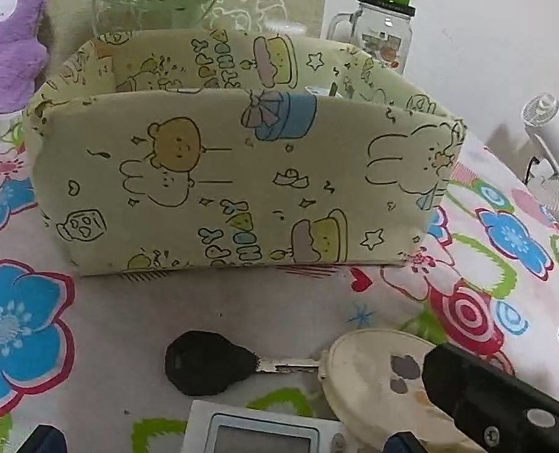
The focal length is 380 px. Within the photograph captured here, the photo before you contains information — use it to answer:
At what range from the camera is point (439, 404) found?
0.312 ft

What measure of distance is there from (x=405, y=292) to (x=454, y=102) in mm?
625

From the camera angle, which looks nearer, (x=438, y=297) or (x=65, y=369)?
(x=65, y=369)

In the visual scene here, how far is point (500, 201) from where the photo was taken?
33.7 cm

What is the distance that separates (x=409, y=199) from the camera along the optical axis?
187 millimetres

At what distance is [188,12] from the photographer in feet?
1.208

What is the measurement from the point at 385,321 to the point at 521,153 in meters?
0.879

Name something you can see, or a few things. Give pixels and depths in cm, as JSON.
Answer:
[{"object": "black-headed key", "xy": [210, 364], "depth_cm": 15.3}, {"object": "cream round case", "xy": [384, 382], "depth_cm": 13.8}]

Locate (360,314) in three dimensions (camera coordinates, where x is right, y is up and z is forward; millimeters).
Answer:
(43, -44, 192)

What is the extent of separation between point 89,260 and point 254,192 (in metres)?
0.087

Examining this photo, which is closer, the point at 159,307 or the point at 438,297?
the point at 159,307

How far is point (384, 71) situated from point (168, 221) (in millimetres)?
171

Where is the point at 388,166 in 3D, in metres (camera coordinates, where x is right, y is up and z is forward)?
(0.050, 0.029, 0.170)

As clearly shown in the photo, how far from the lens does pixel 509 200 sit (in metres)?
0.345

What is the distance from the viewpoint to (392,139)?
161 mm

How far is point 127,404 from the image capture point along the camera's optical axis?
134mm

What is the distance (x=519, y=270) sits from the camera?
10.05 inches

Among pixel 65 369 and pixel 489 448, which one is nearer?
pixel 489 448
